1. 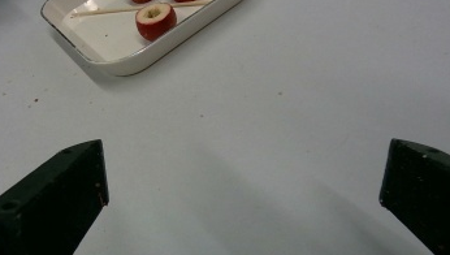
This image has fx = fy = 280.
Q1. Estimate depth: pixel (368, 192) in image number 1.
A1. 12.1 cm.

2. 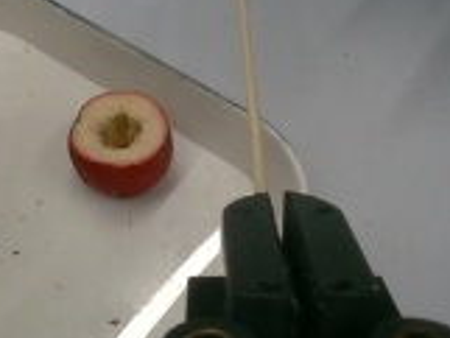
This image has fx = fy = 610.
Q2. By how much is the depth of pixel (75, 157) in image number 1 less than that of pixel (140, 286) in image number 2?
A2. 8.9 cm.

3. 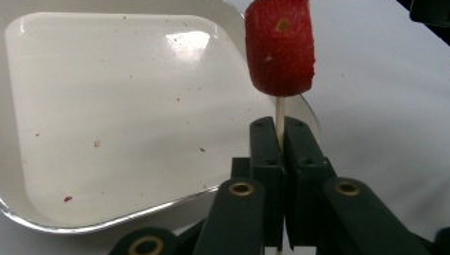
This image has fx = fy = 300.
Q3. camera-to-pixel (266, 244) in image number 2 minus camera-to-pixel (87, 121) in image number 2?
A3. -8.3 cm.

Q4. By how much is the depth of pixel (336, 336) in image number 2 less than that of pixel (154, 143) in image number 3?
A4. 7.6 cm.

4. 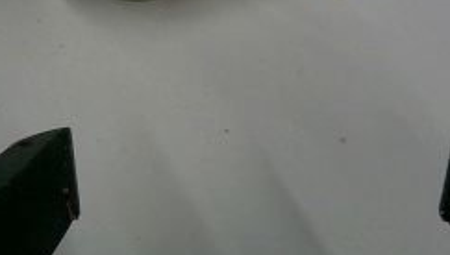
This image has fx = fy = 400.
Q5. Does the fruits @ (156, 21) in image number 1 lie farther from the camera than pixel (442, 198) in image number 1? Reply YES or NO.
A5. YES.

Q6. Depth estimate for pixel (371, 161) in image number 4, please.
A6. 15.6 cm.

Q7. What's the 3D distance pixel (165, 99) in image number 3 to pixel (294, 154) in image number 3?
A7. 10.4 cm.

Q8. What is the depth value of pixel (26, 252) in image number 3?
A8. 10.9 cm.

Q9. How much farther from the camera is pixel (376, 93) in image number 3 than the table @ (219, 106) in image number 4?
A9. 9.3 cm.

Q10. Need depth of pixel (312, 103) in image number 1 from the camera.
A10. 15.4 cm.

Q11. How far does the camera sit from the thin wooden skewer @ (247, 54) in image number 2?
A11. 21.1 cm.

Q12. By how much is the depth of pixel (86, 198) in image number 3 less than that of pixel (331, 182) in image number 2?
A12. 6.5 cm.

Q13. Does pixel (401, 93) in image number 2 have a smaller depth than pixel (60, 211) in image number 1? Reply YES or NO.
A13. NO.

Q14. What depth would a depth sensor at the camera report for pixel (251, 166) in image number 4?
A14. 14.4 cm.

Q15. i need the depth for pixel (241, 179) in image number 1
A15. 13.5 cm.

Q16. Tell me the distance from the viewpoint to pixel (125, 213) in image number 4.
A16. 12.7 cm.

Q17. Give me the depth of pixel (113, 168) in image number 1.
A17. 15.2 cm.

